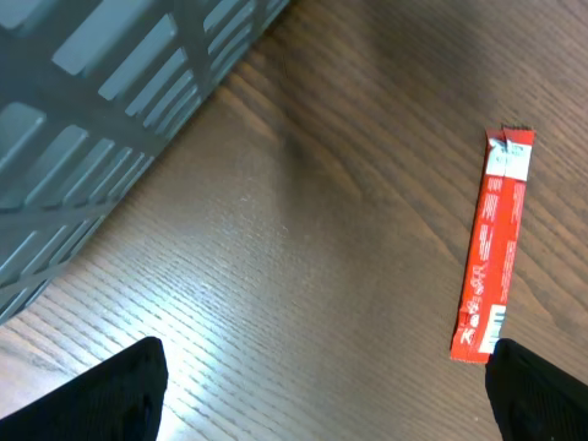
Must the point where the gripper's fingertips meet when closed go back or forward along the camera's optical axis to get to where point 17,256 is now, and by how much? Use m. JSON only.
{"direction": "forward", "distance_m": 0.053}

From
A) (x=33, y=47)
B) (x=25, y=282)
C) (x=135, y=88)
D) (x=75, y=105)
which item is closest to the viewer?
(x=33, y=47)

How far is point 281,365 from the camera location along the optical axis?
25.0 cm

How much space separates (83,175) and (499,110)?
0.813 ft

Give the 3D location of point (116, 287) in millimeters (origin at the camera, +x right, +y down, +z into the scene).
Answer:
(-105, 40, 244)

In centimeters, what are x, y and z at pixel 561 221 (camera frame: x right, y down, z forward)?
(18.6, 0.0, 26.1)

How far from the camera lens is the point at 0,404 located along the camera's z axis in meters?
0.241

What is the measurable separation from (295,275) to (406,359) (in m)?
0.092

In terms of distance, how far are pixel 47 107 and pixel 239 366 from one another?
19.6 cm

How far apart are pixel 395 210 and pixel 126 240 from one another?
6.54 inches

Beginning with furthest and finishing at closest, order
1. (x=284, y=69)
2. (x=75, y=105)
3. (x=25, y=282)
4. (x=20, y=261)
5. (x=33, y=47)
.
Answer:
(x=284, y=69) > (x=25, y=282) > (x=20, y=261) > (x=75, y=105) > (x=33, y=47)

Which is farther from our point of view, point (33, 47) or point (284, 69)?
point (284, 69)

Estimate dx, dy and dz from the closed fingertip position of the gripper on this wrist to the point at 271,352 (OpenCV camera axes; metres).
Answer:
(-0.020, 0.048, 0.155)

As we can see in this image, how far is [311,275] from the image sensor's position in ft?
0.824

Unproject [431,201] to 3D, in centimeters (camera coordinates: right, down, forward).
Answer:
(9.1, -1.3, 25.6)

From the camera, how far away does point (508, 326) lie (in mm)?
259

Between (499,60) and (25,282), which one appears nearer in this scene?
(25,282)

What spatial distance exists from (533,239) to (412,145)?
0.107 m

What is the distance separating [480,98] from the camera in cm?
25.8

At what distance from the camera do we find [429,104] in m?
0.255

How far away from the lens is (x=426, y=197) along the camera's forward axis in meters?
0.255

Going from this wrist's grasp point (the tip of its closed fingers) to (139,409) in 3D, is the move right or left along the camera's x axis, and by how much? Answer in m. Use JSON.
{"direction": "left", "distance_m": 0.040}

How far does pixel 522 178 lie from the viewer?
0.250 m

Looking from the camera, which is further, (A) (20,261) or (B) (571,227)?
(B) (571,227)

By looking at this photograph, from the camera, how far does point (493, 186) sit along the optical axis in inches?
9.85

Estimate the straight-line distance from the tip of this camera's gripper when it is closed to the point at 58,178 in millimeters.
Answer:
99

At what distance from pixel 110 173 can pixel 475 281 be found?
0.715 feet
